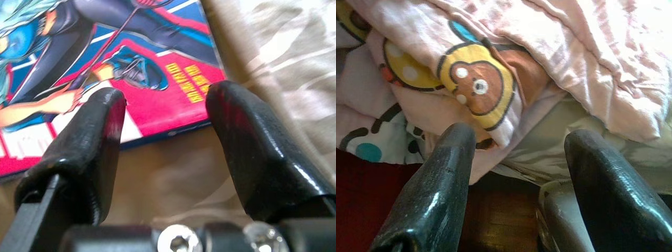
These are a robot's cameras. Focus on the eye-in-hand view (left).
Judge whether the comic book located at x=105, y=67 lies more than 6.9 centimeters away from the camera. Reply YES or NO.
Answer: YES.
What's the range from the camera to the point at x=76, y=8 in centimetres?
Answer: The depth of the point at x=76, y=8 is 14.4 centimeters.
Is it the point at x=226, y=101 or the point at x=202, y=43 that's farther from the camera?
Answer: Measured from the camera, the farther of the point at x=226, y=101 and the point at x=202, y=43 is the point at x=202, y=43.
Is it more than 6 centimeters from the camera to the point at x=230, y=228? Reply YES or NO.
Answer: NO.
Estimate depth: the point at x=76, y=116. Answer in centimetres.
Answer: The camera's distance to the point at x=76, y=116 comes out to 6.7 centimeters.
